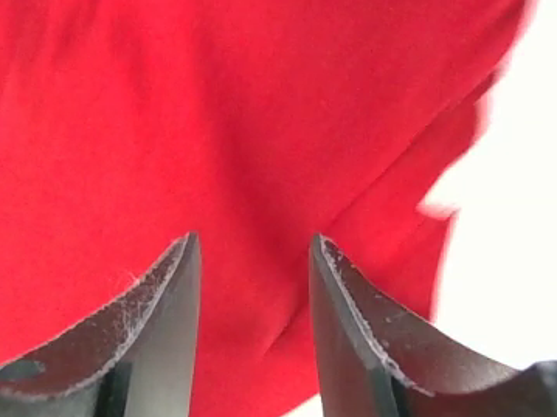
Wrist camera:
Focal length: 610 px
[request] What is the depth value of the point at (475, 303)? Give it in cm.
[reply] ~35 centimeters
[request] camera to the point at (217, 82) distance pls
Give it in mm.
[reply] ~324 millimeters
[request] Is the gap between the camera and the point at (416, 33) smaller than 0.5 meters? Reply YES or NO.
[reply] YES
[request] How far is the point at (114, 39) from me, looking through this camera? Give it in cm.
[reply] ~32 centimeters
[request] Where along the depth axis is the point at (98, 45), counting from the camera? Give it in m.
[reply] ~0.32 meters
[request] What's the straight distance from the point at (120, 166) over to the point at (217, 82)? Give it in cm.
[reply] ~7 centimeters
